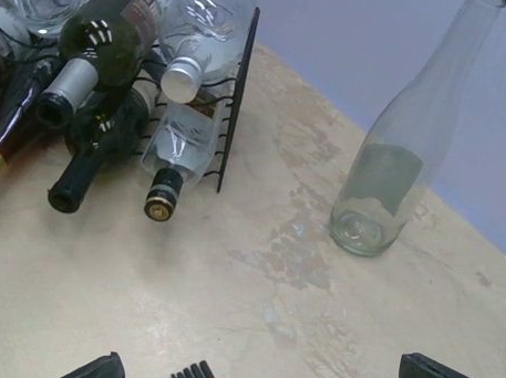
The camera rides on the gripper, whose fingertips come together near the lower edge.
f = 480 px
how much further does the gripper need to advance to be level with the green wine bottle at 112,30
376 millimeters.
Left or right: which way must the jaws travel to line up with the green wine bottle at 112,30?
Left.
